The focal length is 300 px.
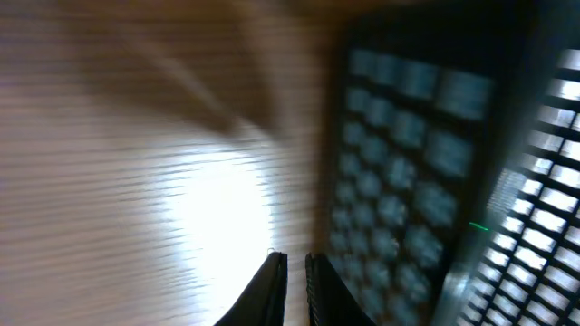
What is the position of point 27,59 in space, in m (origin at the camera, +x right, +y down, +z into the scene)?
(-0.082, -0.032, 0.090)

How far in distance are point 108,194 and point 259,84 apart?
0.07 metres

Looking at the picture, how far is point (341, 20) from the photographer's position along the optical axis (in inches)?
4.48

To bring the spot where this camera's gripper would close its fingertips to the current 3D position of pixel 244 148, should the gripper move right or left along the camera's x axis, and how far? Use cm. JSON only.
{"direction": "left", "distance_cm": 1.9}

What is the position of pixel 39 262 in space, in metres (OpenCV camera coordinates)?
(-0.102, 0.040, 0.117)

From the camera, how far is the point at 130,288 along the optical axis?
13.6cm

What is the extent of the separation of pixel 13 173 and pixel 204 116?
0.223 feet

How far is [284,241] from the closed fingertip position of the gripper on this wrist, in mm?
57

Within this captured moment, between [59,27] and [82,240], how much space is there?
0.264 feet

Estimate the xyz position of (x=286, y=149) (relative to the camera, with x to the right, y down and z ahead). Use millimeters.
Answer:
(-2, -6, 131)

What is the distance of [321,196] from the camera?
0.15 metres

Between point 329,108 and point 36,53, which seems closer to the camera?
point 36,53

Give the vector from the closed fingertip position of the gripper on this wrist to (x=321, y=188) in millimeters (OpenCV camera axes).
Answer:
(15, -21, 50)

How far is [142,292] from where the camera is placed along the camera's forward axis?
0.455 ft

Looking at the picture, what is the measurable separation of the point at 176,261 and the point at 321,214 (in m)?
0.07

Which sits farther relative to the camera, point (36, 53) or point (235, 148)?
point (235, 148)

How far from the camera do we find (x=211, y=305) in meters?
0.16

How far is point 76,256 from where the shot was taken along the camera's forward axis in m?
0.12

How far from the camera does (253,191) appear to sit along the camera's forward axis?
0.13m

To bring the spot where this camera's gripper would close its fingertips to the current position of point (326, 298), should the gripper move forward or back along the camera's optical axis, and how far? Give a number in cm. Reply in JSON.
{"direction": "back", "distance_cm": 3.2}

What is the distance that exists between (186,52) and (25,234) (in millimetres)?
93

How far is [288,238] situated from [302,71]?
83 millimetres

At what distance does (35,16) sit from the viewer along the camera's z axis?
0.09 metres

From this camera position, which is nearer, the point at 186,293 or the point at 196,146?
the point at 196,146

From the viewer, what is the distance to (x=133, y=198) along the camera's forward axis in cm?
11.8

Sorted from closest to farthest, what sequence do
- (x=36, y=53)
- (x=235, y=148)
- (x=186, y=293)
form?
(x=36, y=53) < (x=235, y=148) < (x=186, y=293)

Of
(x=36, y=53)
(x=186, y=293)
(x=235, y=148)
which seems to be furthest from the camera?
(x=186, y=293)
